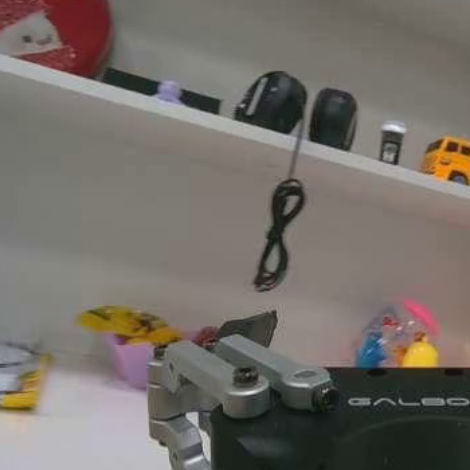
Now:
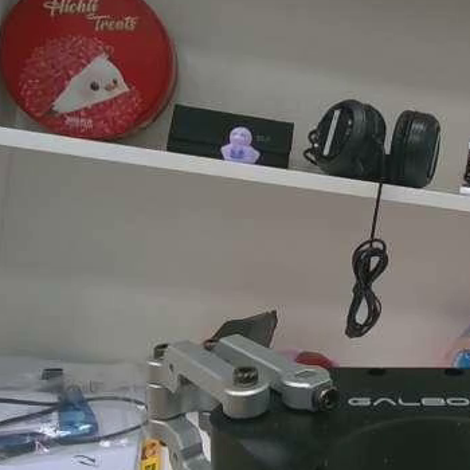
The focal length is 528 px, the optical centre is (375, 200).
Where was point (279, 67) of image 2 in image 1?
[213, 57]
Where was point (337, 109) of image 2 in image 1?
[264, 78]
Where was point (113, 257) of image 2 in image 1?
[15, 218]
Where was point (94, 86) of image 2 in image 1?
[27, 39]
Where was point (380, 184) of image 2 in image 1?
[300, 138]
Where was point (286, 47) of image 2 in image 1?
[222, 40]
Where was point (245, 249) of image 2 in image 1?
[158, 223]
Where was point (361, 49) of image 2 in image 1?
[292, 51]
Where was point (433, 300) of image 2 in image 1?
[343, 292]
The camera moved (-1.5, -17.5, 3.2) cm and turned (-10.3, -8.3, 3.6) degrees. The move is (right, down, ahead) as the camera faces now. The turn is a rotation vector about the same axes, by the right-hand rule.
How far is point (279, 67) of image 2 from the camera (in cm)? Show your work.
Match in image 1: (213, 57)
Lens distortion: small
Without the rotation = (213, 57) rotated by (10.3, 8.3, -3.6) degrees = (274, -35)
Disparity in y = -35 − 67 = -102 px
Pixels from centre = -35 − 200 = -235 px
Depth = (focal length × move down − pixels from centre × move ahead) / disparity = (528 × (-17.5) − (-235) × 3.2) / (-102) = (-9240 − (-752)) / (-102) = -8488 / (-102) = 83.2 cm
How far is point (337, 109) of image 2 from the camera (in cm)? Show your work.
Match in image 1: (264, 78)
Lens distortion: small
Without the rotation = (264, 78) rotated by (10.3, 8.3, -3.6) degrees = (327, -18)
Disparity in y = -18 − 109 = -127 px
Pixels from centre = -18 − 200 = -218 px
Depth = (focal length × move down − pixels from centre × move ahead) / disparity = (528 × (-17.5) − (-218) × 3.2) / (-127) = (-9240 − (-697.6)) / (-127) = -8542.4 / (-127) = 67.3 cm
